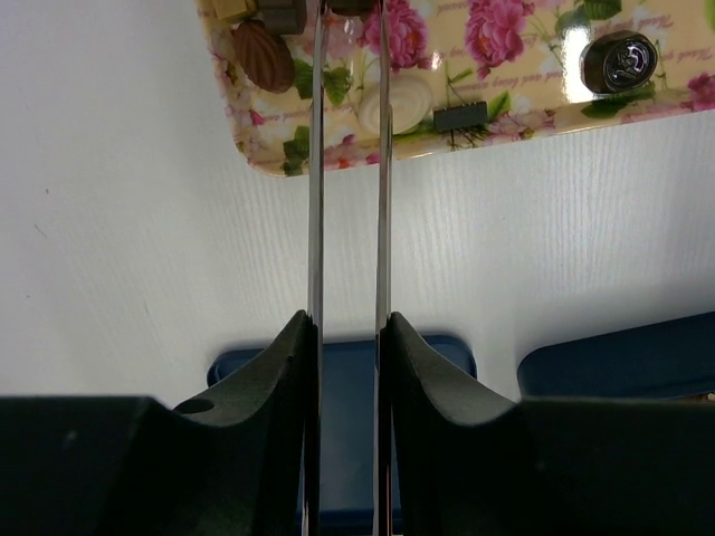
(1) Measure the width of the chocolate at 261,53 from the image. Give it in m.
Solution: 0.023 metres
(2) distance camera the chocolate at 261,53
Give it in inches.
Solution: 8.2 inches
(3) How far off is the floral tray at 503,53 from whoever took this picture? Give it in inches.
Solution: 8.3 inches
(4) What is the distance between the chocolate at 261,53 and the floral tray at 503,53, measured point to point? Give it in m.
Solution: 0.116 metres
